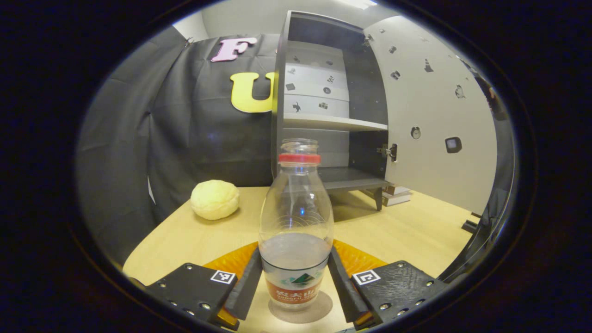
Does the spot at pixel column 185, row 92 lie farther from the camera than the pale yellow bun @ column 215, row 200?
yes
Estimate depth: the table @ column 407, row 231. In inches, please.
Close to 12 in.
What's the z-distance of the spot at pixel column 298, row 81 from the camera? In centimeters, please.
Approximately 58 cm.
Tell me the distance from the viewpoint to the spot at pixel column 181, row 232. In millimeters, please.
I'd say 295 mm.
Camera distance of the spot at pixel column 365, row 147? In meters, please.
Looks like 0.54 m.
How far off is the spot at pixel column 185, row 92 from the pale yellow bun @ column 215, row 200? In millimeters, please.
Roughly 768 mm.
